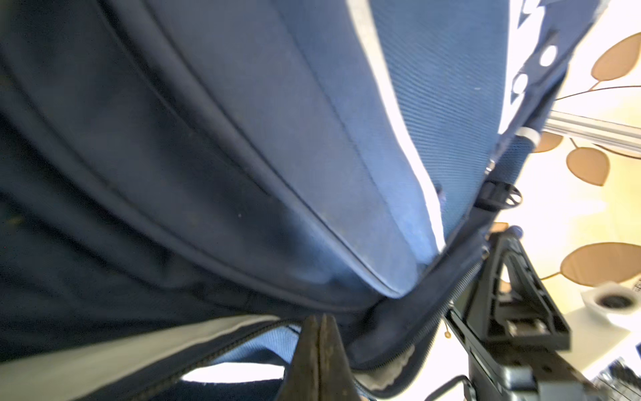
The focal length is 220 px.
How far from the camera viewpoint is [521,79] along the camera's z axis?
0.140 m

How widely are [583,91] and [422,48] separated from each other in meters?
0.726

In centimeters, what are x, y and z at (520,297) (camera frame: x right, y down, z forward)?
(17.7, 8.1, 19.6)

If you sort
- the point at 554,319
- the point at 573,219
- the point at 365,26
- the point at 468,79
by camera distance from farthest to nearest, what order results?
the point at 573,219
the point at 554,319
the point at 468,79
the point at 365,26

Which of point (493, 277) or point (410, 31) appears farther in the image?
point (493, 277)

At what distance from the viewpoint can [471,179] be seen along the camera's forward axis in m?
0.145

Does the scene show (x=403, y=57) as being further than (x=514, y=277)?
No

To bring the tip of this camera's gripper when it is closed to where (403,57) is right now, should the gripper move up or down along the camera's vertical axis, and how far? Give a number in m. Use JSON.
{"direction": "up", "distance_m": 0.091}

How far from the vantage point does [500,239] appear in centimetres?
19.4

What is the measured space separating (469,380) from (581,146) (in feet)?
2.266

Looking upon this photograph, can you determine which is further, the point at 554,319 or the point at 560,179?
the point at 560,179

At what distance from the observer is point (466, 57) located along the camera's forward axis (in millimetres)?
86

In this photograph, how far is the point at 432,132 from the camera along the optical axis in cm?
9.7

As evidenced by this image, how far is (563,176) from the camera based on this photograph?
22.21 inches

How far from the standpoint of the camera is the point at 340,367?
0.066 metres

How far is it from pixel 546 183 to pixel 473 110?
697mm

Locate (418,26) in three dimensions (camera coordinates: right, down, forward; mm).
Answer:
(29, -48, 66)

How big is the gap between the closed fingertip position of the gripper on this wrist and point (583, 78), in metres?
0.737

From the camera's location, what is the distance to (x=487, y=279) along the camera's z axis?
0.643 feet

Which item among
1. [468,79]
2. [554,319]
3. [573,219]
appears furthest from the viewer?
[573,219]

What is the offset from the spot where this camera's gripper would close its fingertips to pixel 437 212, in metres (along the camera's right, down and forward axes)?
(0.071, -0.043, 0.040)

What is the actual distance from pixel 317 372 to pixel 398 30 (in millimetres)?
95

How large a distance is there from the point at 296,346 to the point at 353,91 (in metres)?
0.078

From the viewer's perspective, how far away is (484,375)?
0.604ft

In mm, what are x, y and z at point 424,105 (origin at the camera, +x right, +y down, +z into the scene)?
(40, -33, 85)

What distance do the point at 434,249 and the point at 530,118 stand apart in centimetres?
14.6

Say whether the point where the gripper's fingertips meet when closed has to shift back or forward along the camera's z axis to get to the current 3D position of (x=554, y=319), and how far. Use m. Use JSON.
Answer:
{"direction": "forward", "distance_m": 0.087}
